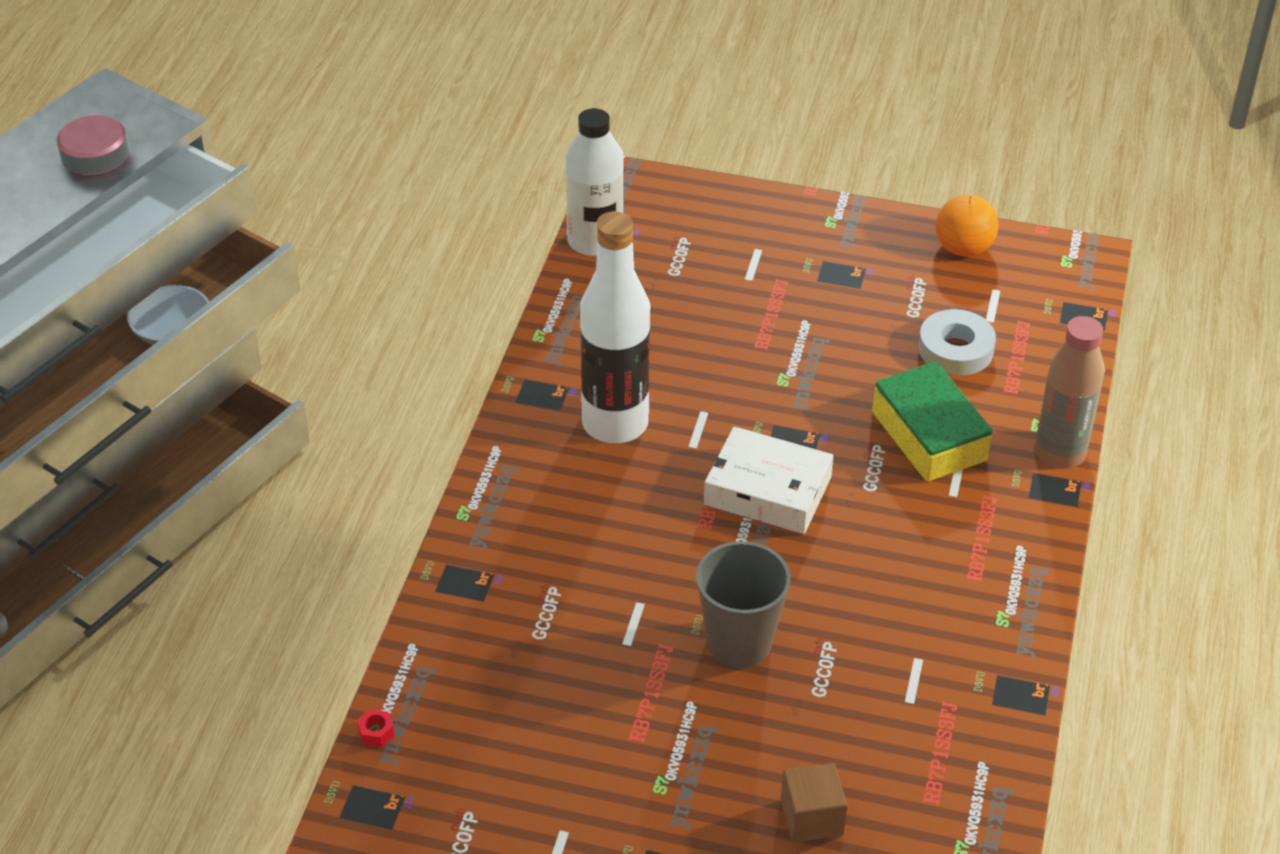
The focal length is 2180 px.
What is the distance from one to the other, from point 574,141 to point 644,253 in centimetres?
13.9

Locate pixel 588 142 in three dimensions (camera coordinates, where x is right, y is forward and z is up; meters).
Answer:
(-0.049, 2.054, 0.268)

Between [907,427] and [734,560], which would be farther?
[907,427]

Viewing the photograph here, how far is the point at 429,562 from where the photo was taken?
1.852 meters

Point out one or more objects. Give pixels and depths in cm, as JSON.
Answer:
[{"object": "cup", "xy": [741, 588], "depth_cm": 178.6}, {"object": "block", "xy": [813, 802], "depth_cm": 163.2}]

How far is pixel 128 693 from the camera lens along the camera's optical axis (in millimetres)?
2785

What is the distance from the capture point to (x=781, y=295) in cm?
209.6

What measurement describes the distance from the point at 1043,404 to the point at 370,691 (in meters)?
0.636

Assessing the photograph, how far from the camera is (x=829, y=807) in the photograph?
163.0 cm

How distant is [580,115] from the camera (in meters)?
2.052

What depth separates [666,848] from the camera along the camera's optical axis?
165.0 cm

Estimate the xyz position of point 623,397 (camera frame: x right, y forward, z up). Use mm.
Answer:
(-15, 1914, 26)

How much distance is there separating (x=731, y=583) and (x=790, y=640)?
2.75 inches

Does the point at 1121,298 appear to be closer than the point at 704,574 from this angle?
No

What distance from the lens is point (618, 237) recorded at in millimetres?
1803

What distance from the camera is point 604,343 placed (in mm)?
1869

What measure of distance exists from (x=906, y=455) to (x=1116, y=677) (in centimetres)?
99.8

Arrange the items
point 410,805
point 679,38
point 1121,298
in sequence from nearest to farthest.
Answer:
point 410,805
point 1121,298
point 679,38
